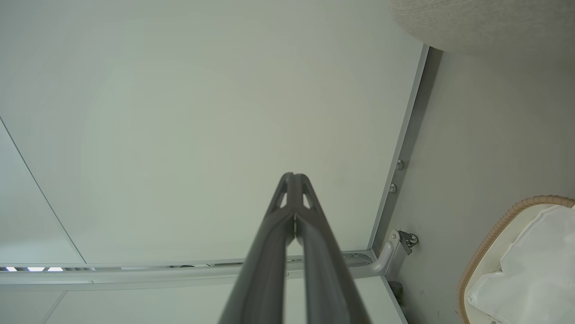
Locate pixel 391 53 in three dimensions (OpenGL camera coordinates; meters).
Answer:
(0.279, 0.287, -0.578)

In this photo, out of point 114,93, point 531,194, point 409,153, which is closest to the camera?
point 531,194

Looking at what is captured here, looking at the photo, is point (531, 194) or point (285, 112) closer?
point (531, 194)

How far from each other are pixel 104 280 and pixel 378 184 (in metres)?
1.038

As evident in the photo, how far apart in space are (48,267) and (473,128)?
1.456 m

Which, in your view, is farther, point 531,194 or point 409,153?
point 409,153

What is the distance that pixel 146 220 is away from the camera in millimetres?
771

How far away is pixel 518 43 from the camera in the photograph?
17.6 centimetres

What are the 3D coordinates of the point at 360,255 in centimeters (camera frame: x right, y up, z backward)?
(30.8, -39.8, -92.2)

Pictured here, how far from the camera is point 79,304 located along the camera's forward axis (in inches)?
26.67

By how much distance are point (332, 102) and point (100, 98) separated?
63.4 cm

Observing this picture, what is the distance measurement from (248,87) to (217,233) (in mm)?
549

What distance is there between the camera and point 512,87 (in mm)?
419

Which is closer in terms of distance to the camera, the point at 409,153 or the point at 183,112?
the point at 183,112

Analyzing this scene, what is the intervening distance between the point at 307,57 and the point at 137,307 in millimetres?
927

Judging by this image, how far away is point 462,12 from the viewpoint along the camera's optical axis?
19.1 centimetres

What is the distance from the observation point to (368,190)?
0.789 meters

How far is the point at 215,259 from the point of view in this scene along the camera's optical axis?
0.896m

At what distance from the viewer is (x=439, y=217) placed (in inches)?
24.77

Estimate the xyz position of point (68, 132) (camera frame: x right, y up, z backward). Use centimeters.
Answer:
(-62.4, 8.3, -59.9)

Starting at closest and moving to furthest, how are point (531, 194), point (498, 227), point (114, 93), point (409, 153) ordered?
point (498, 227) → point (531, 194) → point (114, 93) → point (409, 153)

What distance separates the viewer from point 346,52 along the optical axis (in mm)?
571

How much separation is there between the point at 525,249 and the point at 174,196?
854mm
